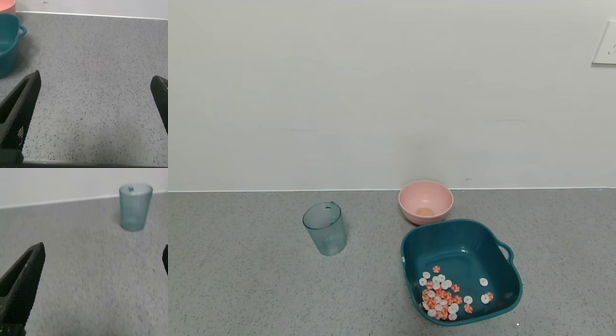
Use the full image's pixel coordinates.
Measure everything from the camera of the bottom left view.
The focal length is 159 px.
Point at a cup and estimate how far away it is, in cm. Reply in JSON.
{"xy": [135, 206], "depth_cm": 39.3}
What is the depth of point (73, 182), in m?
0.611
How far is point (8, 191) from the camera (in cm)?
63.1
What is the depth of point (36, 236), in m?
0.491
